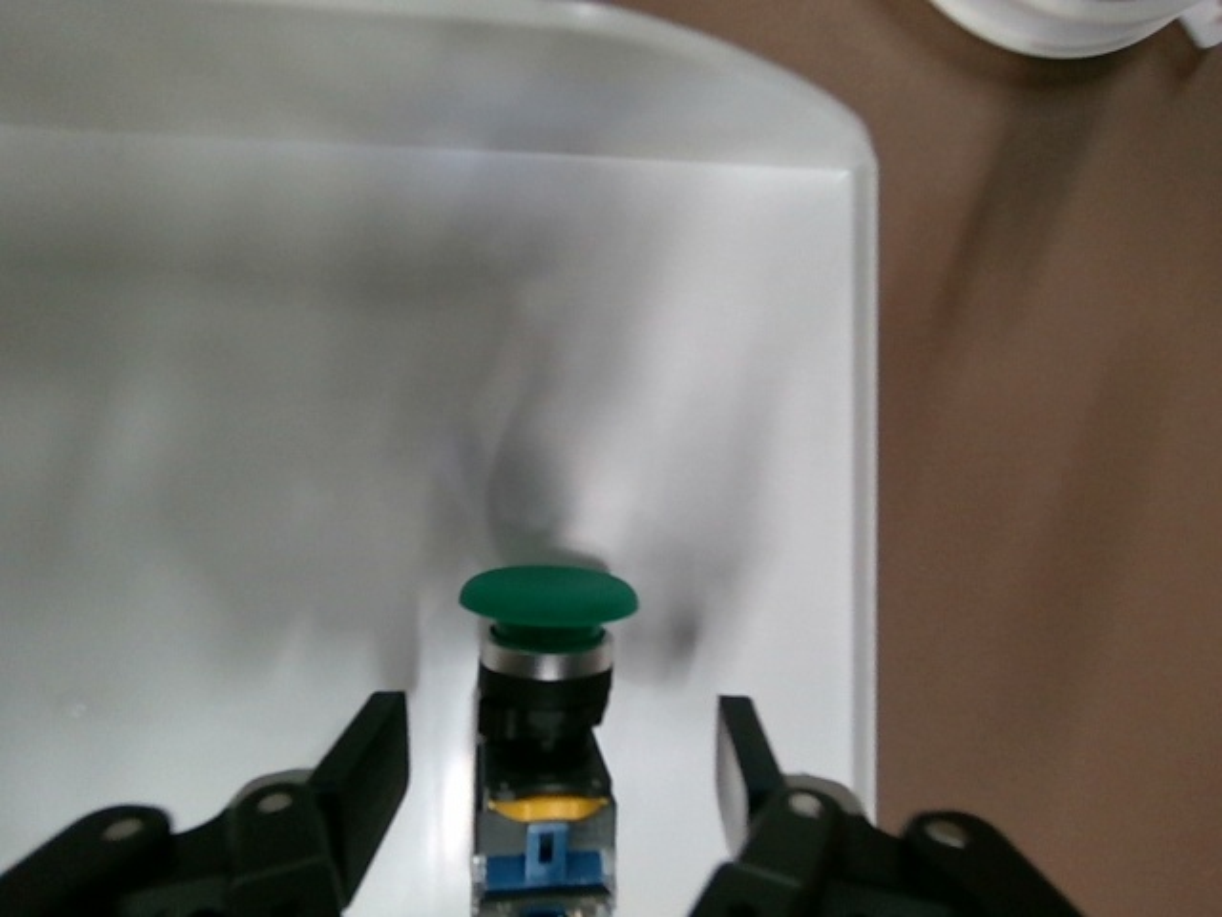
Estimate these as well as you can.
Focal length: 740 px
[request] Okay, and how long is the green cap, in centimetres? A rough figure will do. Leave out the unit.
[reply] 4
